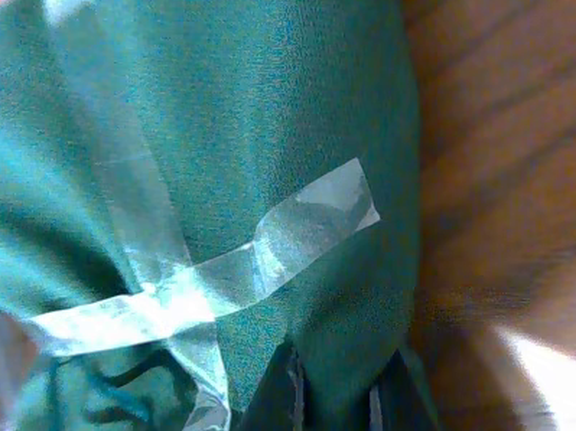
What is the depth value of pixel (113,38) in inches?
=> Somewhere near 5.2 in.
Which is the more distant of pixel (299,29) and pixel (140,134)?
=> Pixel (140,134) is further.
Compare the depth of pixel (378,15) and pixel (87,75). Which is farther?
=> Pixel (87,75) is deeper.
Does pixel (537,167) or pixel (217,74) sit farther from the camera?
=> Probably pixel (217,74).
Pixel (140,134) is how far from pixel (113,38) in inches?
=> Looks like 1.1 in.
